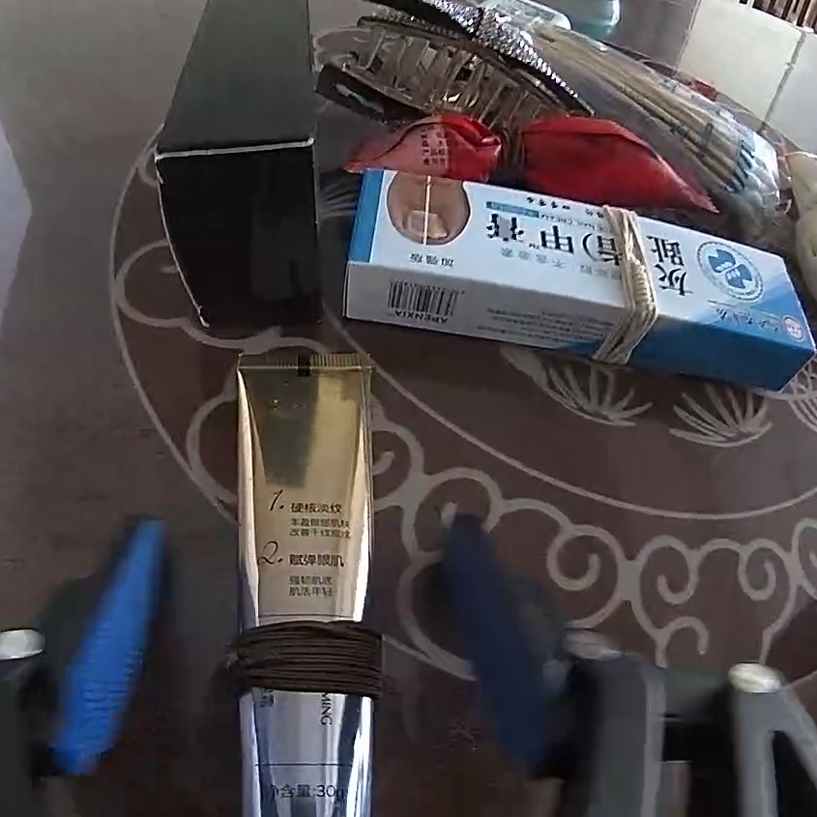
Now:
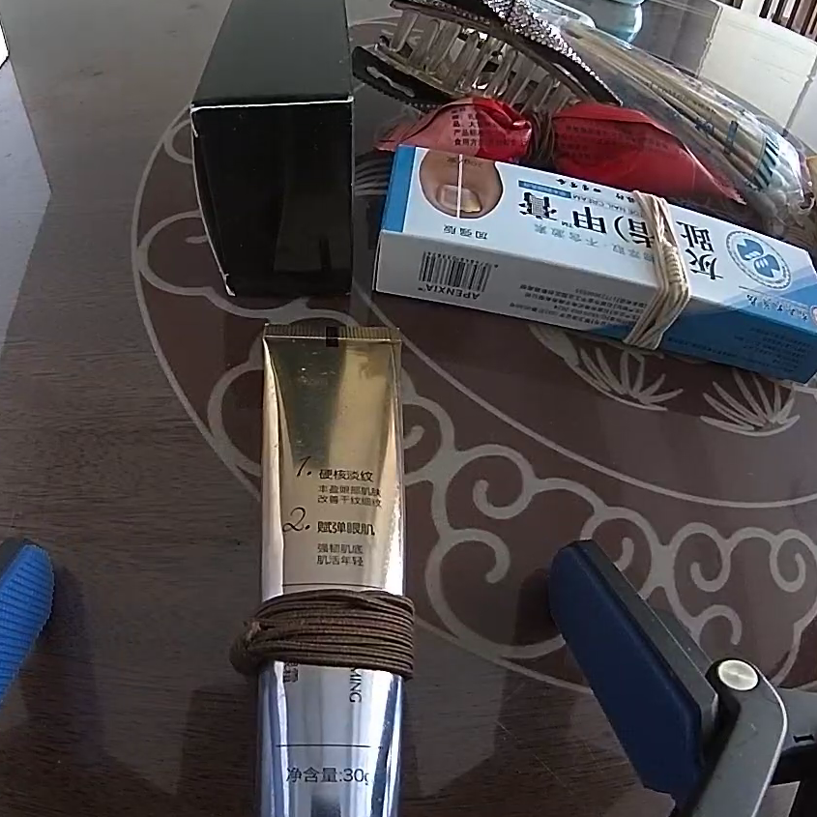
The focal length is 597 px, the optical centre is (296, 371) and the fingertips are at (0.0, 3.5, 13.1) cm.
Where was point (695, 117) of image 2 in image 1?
[670, 120]
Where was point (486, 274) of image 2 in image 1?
[453, 299]
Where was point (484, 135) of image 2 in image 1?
[453, 154]
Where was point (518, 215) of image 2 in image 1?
[485, 238]
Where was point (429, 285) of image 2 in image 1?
[398, 311]
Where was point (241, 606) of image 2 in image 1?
[222, 634]
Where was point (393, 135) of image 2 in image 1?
[362, 155]
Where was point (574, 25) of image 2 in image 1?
[547, 27]
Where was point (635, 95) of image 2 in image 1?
[609, 100]
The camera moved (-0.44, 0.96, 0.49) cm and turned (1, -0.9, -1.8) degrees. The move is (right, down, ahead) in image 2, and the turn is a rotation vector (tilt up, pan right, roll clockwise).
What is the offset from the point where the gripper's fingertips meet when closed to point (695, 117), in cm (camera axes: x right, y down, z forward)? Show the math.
Match in image 1: (670, 120)
Lens distortion: too large to triangulate
Estimated depth ≈ 18.5 cm
Right of the camera ≈ 16.1 cm
Down from the camera ≈ -10.3 cm
Offset = (right, down, depth) − fingertips = (16.1, -10.3, 18.5) − (0.0, 3.5, 13.1) = (16.1, -13.8, 5.4) cm
Between the fingers? no
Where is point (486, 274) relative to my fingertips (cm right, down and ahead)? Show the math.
Match in image 1: (453, 299)
Lens distortion: too large to triangulate
Estimated depth ≈ 13.8 cm
Right of the camera ≈ 4.6 cm
Down from the camera ≈ -2.4 cm
Offset = (right, down, depth) − fingertips = (4.6, -2.4, 13.8) − (0.0, 3.5, 13.1) = (4.6, -5.9, 0.7) cm
Between the fingers? no
